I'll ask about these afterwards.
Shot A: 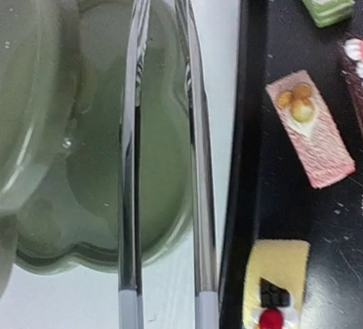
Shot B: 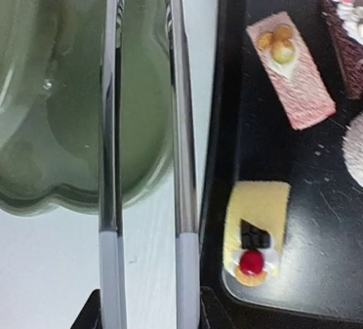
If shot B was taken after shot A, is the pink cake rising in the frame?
yes
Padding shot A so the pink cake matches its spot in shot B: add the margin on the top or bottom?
bottom
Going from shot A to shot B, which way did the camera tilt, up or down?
down
